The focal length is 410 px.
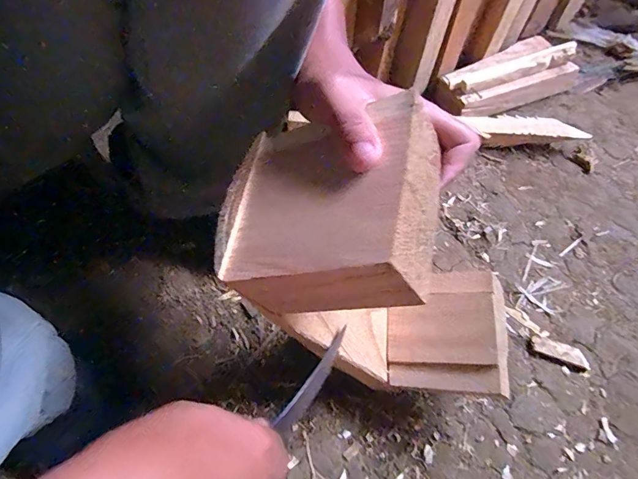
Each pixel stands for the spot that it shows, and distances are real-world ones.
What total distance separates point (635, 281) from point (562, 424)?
0.661ft

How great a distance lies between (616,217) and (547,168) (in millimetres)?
107

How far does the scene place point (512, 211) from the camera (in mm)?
544

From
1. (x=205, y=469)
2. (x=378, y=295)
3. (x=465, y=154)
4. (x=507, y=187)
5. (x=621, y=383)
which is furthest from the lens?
(x=507, y=187)

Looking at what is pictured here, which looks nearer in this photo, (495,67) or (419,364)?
(419,364)

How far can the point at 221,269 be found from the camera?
9.15 inches

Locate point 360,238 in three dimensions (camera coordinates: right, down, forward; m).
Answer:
(0.020, 0.000, 0.199)

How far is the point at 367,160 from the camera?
211 mm

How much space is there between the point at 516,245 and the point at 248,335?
34.9 centimetres

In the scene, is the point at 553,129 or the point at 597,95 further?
the point at 597,95

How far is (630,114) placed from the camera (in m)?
0.615

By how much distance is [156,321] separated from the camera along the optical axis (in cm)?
47.3

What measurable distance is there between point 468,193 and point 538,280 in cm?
14.3

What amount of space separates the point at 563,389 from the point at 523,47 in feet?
1.656

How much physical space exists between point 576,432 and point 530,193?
29.7cm

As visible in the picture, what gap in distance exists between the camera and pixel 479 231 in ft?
1.734

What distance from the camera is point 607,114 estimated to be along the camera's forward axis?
616 millimetres

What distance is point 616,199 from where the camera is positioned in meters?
0.543

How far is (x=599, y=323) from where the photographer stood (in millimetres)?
467

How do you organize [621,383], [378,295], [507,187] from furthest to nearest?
[507,187] → [621,383] → [378,295]

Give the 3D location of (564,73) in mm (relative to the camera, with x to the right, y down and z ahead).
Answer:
(360, -243, 599)

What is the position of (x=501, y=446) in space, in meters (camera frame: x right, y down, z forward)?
(0.183, 0.207, 0.409)
